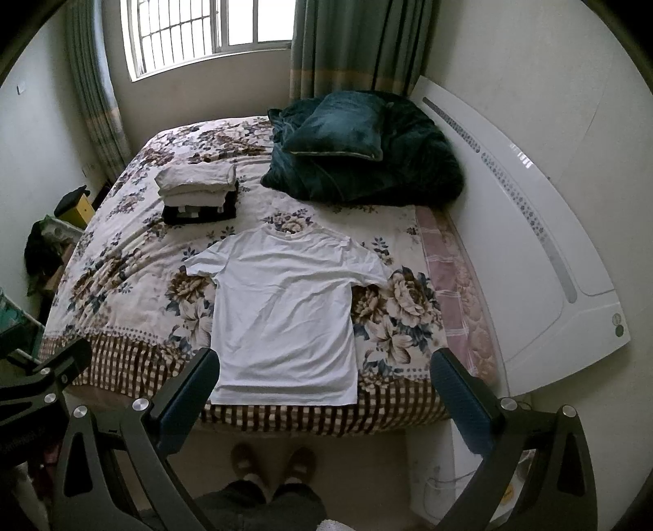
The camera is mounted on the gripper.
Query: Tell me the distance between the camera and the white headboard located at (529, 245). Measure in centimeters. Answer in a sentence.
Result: As far as I can tell, the white headboard located at (529, 245) is 62cm from the camera.
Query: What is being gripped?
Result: Nothing
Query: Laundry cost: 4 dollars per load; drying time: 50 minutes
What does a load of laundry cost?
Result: A load of laundry costs 4 dollars.
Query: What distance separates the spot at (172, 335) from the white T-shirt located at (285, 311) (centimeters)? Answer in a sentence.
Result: The spot at (172, 335) and the white T-shirt located at (285, 311) are 37cm apart.
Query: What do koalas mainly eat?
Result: Eucalyptus leaves
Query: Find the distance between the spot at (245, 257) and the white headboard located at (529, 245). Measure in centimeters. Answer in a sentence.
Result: distance from the spot at (245, 257) to the white headboard located at (529, 245) is roughly 97cm
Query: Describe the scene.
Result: A bedroom is seen from above, with a white T-shirt laid flat on a floral bedspread beside a stack of folded clothes. A dark green quilt and pillow are heaped near the white headboard, and a window with curtains is at the back. Black gripper jaws and a person's feet show at the bottom.
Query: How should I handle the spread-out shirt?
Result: Pinch it gently by its edges and fold it slowly so the fabric doesn't bunch up.
